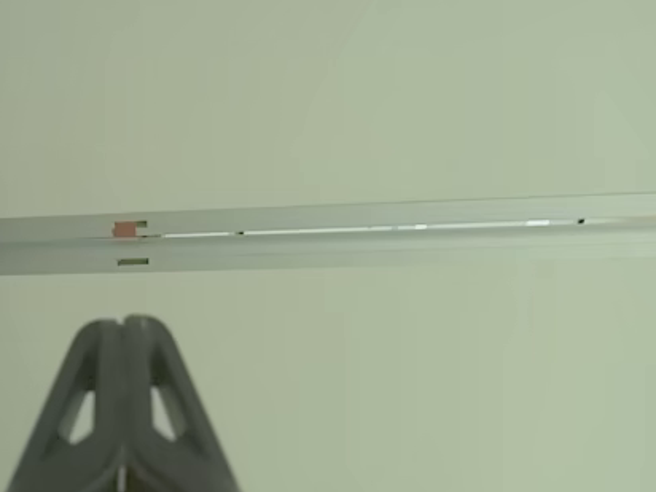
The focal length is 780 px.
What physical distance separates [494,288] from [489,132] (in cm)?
17.3

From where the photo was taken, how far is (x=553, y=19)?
0.757m

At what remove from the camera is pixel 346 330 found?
0.883m

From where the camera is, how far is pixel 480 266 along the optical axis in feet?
2.843

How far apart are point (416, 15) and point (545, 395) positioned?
18.07 inches

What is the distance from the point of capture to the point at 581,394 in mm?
961

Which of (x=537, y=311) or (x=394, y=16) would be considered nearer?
(x=394, y=16)

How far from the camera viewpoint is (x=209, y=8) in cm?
70.3

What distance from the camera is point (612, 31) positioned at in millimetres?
768

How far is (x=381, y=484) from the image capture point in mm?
992

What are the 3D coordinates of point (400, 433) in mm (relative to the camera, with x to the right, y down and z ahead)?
(83, 222, 960)

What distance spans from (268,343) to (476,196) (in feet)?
0.853

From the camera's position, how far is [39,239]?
0.783 metres

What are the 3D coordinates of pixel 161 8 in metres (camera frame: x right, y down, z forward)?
(-0.145, -0.213, 0.695)

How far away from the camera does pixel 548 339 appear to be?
920mm

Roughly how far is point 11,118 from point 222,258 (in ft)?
0.852

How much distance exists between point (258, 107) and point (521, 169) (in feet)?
0.840

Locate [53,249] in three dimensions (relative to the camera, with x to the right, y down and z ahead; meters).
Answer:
(-0.285, 0.001, 0.790)

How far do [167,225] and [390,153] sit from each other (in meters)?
0.226
